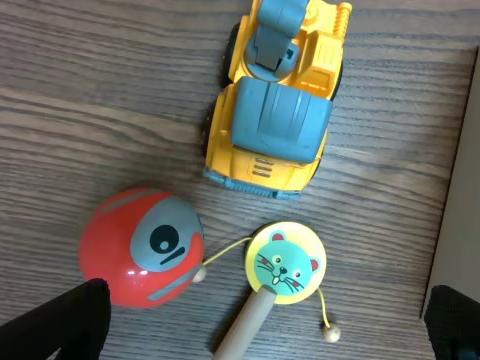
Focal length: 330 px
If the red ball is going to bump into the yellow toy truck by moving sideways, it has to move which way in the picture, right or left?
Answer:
right
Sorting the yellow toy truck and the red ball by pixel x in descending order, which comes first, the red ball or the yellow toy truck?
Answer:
the yellow toy truck
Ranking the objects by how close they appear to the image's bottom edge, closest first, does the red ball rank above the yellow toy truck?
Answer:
yes
